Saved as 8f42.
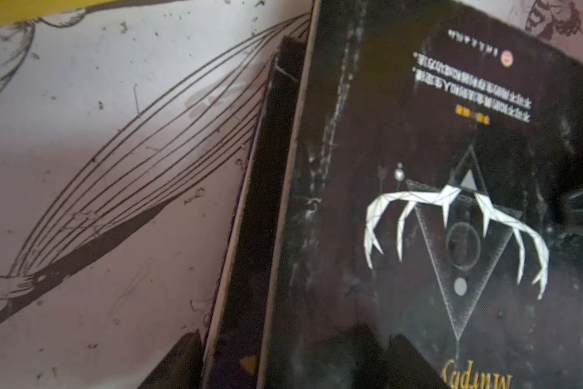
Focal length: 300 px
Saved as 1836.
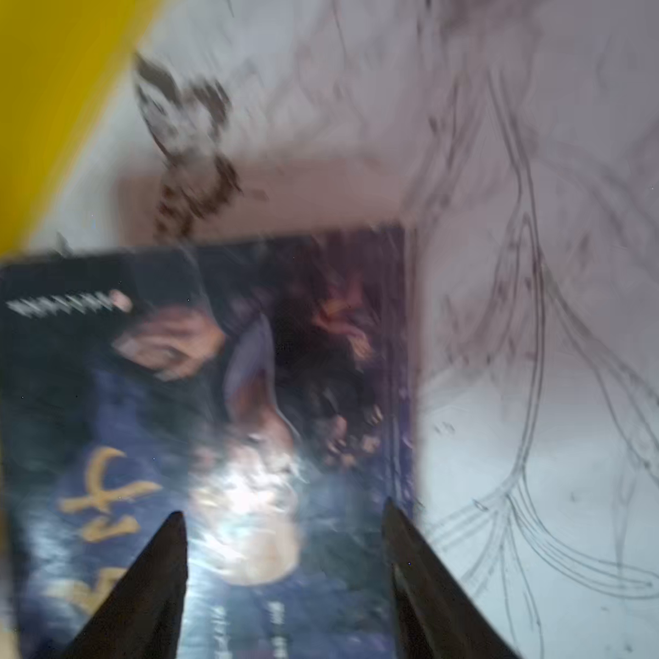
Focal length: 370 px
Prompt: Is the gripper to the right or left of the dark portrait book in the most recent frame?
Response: right

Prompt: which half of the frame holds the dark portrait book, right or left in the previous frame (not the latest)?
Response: right

